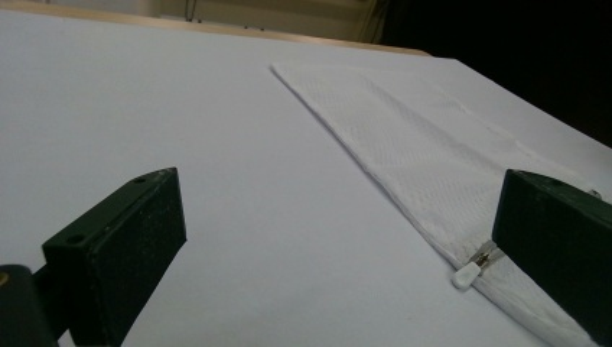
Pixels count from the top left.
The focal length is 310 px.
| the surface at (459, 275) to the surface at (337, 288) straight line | 92 millimeters |
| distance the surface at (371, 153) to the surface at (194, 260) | 196 millimeters |
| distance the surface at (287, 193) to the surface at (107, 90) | 184 millimeters |
